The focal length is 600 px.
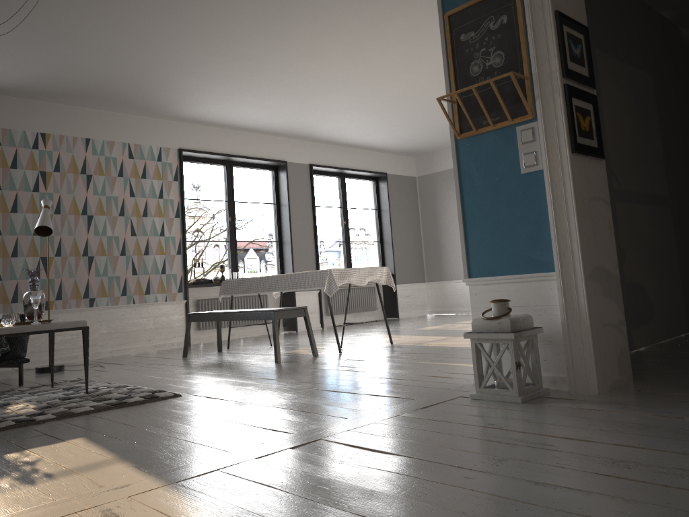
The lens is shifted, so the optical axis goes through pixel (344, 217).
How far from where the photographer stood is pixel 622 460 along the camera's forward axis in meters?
1.84

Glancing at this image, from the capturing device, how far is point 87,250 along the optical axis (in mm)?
7011

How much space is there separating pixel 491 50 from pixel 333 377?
233 cm

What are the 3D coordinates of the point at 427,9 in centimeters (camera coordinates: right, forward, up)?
(74, 529, 185)

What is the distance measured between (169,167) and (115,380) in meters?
3.73

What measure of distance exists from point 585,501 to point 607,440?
0.61 metres

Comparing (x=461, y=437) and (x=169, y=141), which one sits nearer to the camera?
(x=461, y=437)

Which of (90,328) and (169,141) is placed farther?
(169,141)

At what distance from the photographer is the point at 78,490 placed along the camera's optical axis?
1.95 meters

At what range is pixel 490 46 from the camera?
11.0 feet

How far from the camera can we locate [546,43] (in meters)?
3.07

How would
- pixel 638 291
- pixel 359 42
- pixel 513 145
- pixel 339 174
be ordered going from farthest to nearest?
1. pixel 339 174
2. pixel 359 42
3. pixel 638 291
4. pixel 513 145

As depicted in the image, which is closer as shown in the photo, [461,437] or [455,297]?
[461,437]

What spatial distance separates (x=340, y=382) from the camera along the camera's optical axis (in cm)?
382

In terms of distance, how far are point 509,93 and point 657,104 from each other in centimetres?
283

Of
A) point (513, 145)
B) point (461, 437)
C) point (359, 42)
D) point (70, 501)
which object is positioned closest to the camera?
point (70, 501)

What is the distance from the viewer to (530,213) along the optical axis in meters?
3.14

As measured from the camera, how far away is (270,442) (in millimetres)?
2388

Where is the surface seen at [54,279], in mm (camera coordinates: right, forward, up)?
(-3273, 6726, -692)

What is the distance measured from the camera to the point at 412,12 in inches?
210

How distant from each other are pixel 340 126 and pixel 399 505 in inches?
300

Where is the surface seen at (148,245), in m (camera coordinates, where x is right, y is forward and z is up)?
(-2.49, 7.54, -0.35)

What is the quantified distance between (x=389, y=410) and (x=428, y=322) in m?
6.16
